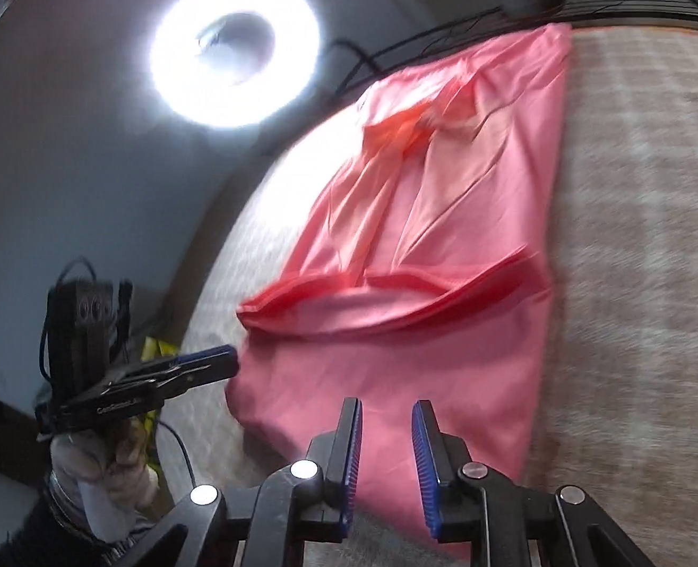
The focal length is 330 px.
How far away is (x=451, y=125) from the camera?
0.27m

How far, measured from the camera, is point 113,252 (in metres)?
1.95

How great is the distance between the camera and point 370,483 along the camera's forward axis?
152mm

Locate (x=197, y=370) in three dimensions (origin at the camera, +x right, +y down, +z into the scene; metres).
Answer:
(-0.126, 0.068, 0.248)

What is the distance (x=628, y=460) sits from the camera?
0.296 feet

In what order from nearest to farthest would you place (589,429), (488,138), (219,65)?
(589,429), (488,138), (219,65)

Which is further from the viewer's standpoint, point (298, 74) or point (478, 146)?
point (298, 74)

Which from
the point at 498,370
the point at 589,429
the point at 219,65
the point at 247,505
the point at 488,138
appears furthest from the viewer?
the point at 219,65

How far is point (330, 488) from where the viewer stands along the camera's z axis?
2.84 inches

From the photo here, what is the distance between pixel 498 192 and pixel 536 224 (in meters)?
0.04

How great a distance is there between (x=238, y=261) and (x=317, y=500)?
50.1cm

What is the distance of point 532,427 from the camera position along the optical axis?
0.430ft

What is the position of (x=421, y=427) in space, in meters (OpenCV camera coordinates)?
(0.023, 0.046, 0.098)

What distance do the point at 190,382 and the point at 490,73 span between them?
1.348 feet

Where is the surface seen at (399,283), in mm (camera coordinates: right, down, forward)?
(31, 0, 206)

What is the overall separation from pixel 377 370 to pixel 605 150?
22.2 cm

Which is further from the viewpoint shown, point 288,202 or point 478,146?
point 288,202

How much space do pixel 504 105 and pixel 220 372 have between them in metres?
0.34

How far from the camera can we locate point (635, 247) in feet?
0.43

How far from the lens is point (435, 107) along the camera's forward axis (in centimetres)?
28.8

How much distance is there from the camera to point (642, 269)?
12.4 cm

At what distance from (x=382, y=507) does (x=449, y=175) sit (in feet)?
0.74
